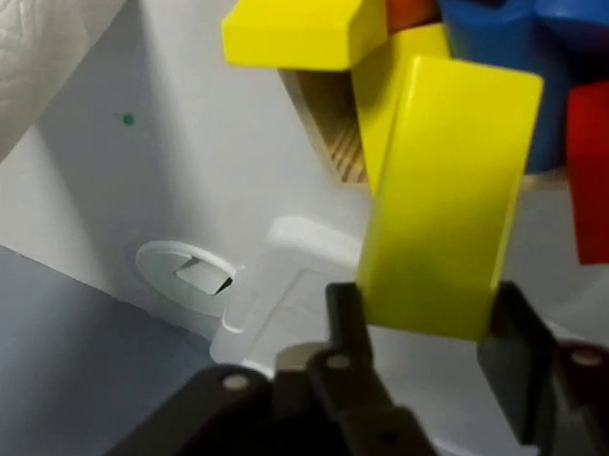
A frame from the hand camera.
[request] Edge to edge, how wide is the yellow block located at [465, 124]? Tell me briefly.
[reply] Something like 3.0 centimetres.
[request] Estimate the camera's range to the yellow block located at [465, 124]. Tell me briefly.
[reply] 15.3 centimetres, roughly.
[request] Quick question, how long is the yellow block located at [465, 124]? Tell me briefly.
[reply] close to 6.0 centimetres
